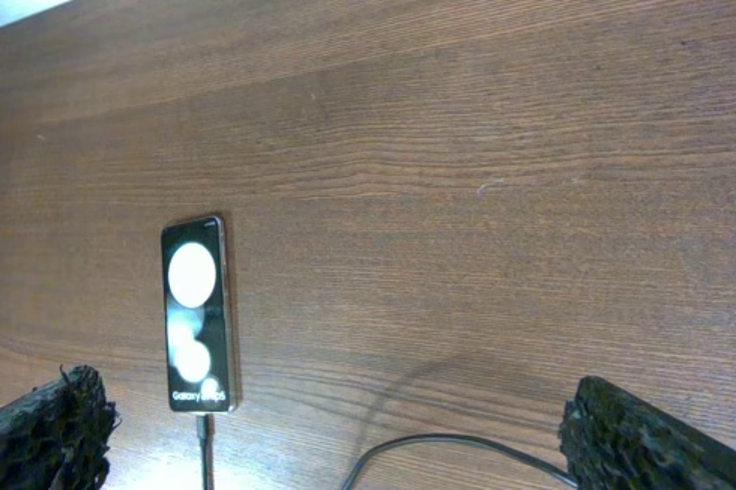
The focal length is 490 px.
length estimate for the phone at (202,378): 165mm
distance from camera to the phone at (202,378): 412mm
